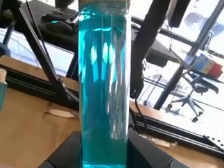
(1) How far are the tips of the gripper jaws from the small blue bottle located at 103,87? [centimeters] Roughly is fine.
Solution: 3 centimeters
